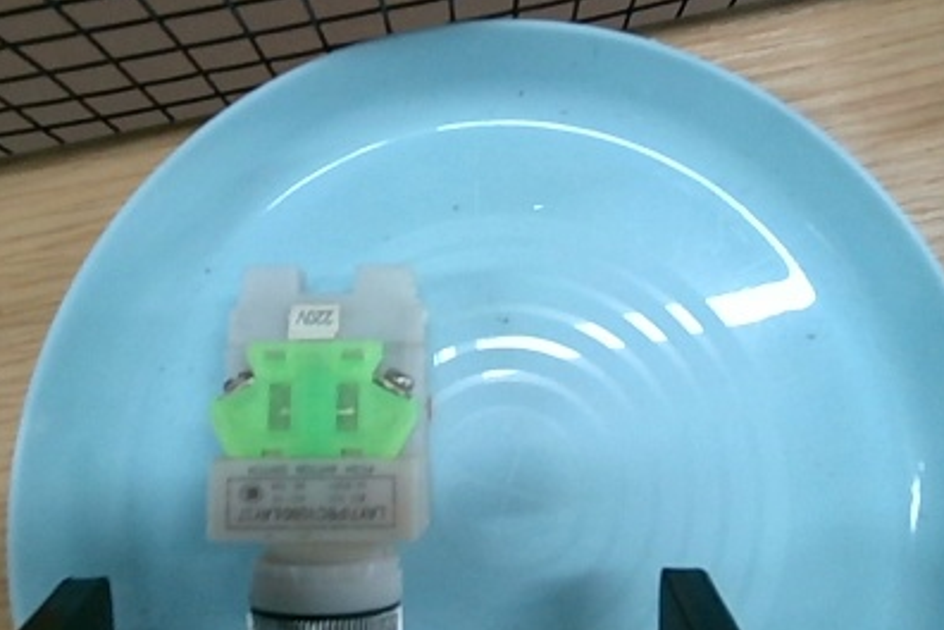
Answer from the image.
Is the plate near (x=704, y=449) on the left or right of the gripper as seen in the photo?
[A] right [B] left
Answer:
A
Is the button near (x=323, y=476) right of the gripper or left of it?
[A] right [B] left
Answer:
B
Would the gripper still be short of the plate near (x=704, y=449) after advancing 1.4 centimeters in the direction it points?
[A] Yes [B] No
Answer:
A
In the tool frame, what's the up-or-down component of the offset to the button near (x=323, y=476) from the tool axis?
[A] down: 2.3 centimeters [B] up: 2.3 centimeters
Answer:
B
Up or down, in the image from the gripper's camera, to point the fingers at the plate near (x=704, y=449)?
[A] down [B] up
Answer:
B
